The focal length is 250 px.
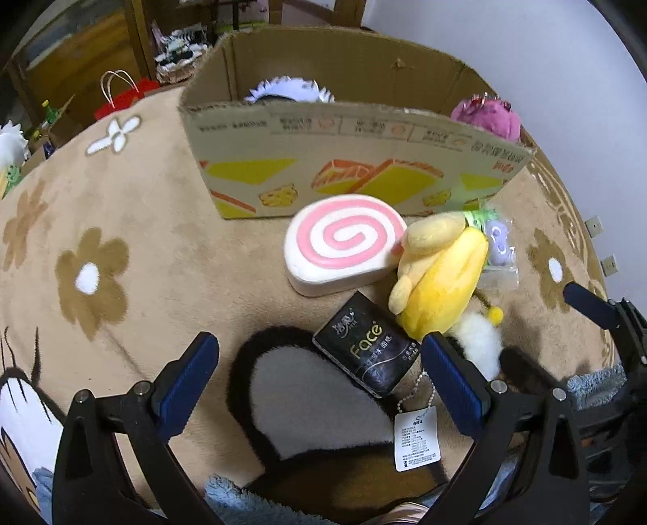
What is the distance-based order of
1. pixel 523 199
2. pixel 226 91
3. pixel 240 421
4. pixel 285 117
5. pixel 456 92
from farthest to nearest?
pixel 523 199 → pixel 456 92 → pixel 226 91 → pixel 240 421 → pixel 285 117

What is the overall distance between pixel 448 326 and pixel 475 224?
4.17 inches

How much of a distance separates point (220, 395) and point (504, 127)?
280 millimetres

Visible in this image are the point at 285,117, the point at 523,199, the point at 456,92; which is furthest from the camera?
the point at 523,199

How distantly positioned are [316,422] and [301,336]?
2.55 inches

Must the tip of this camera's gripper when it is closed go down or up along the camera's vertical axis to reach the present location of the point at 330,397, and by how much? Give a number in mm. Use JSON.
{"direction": "down", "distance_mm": 59}

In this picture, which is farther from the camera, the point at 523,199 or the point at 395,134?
the point at 523,199

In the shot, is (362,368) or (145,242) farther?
(145,242)

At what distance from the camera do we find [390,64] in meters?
0.184

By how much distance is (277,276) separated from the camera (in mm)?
182

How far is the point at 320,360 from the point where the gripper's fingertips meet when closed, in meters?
0.047

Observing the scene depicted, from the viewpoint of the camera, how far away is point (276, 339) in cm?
16.7

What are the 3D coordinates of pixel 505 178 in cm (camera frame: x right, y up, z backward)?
(15.1, 7.0, -15.3)

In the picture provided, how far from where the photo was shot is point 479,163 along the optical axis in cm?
13.8

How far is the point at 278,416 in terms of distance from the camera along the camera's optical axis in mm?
148

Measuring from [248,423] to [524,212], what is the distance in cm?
37.7

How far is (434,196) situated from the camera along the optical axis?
0.181m

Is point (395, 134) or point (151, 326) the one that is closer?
point (395, 134)

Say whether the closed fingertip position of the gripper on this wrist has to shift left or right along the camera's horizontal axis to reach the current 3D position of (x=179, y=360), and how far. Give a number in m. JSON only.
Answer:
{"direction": "left", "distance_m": 0.054}

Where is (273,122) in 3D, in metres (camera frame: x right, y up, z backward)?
(-0.023, 0.069, -0.107)

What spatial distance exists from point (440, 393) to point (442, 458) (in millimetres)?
141

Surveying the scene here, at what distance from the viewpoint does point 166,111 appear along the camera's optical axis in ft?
0.771

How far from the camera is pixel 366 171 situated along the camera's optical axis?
0.150m

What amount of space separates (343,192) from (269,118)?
0.082 m

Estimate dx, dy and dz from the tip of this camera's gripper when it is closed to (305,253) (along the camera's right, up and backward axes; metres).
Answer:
(-0.008, 0.041, -0.009)

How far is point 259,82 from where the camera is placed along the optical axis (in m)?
0.196

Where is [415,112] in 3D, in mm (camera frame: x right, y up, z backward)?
(49, 77, -103)
